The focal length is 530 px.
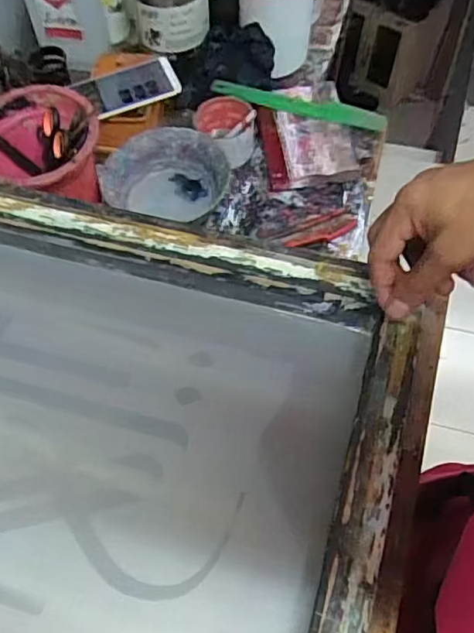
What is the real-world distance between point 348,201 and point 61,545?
58.0cm

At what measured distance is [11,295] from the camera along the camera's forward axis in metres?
0.489

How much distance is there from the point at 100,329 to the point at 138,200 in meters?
0.303

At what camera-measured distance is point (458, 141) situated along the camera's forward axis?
1.990 m

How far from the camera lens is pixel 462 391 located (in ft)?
4.846

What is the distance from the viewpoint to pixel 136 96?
0.794 m

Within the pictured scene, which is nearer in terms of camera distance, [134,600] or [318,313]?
[134,600]

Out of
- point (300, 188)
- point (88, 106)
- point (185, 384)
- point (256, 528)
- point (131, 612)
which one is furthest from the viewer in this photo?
point (300, 188)

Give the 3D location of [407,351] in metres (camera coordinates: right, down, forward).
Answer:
(0.130, 0.031, 0.423)

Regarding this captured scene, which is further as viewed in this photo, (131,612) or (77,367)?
(77,367)

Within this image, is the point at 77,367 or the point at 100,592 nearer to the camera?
the point at 100,592

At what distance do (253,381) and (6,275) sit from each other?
0.835ft

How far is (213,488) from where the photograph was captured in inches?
15.63

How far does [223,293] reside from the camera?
1.597ft

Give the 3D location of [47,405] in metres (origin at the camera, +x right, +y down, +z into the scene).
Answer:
(-0.162, 0.076, 0.432)

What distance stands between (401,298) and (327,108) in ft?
1.578

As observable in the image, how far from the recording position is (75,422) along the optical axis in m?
0.422

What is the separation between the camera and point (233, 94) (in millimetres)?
828

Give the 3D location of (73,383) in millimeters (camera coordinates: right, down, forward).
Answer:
(-142, 58, 442)

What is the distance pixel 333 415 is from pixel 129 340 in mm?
185

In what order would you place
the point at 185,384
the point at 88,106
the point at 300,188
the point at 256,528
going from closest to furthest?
the point at 256,528, the point at 185,384, the point at 88,106, the point at 300,188

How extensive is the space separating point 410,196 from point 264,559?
0.271 meters

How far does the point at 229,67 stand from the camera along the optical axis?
2.704ft
